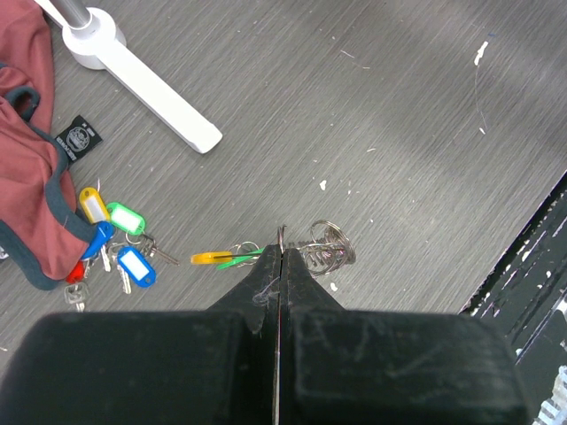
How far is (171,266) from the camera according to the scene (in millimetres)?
359

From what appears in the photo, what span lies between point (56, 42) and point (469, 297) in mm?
532

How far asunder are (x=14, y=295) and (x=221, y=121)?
0.28 meters

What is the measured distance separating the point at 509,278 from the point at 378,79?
0.830 ft

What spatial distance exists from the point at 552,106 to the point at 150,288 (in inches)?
18.74

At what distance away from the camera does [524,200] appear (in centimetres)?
36.5

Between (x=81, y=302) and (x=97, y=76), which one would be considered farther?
(x=97, y=76)

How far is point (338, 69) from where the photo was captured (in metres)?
0.39

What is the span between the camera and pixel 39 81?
1.221ft

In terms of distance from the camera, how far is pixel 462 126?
376 mm

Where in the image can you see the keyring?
(330, 247)

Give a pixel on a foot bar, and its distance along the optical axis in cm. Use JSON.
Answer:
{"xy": [160, 93], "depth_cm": 35.9}

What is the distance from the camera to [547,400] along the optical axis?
33.6cm

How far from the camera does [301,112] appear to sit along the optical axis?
38.0 centimetres

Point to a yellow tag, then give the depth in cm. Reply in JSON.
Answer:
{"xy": [211, 257], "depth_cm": 35.9}

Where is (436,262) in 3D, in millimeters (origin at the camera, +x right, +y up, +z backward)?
(158, -50, -357)

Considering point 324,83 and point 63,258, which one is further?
point 324,83

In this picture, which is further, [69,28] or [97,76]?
[97,76]

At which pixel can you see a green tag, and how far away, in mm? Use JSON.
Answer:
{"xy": [241, 260], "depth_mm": 358}

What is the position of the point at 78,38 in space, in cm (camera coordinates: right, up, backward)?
(-21.1, 18.0, -35.2)

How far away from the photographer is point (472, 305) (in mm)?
351
